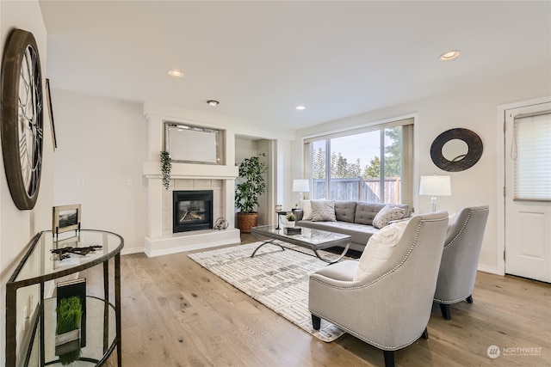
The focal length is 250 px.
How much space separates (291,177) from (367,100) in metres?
2.73

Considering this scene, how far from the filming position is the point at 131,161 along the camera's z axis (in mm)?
4117

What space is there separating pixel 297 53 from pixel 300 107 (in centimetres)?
182

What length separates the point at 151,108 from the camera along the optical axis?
13.2 feet

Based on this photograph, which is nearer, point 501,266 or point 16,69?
point 16,69

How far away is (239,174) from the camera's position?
6.13 meters

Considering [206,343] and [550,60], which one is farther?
[550,60]

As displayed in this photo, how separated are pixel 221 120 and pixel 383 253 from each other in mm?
4098

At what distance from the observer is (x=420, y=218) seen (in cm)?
140

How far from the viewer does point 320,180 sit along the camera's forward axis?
18.6ft

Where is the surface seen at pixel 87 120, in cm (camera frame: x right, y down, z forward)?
(-281, -94, 374)

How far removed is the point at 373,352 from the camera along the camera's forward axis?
5.60 feet

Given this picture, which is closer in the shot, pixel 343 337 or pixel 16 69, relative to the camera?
pixel 16 69

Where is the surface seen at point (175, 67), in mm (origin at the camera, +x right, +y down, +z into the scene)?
(-1123, -1301, 2805)

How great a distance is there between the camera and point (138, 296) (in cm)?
252

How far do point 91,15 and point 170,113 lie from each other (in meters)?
2.34

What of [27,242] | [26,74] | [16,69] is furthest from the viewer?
[27,242]

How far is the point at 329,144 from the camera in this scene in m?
5.50

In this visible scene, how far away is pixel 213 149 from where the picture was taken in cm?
488

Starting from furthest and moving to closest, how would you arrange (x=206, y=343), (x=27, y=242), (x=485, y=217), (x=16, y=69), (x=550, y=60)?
(x=550, y=60), (x=485, y=217), (x=206, y=343), (x=27, y=242), (x=16, y=69)

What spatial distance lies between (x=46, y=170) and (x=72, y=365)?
1.67m

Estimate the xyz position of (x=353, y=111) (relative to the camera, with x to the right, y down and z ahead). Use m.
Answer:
(1.40, -1.30, 4.51)

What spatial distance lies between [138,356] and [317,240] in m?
2.08
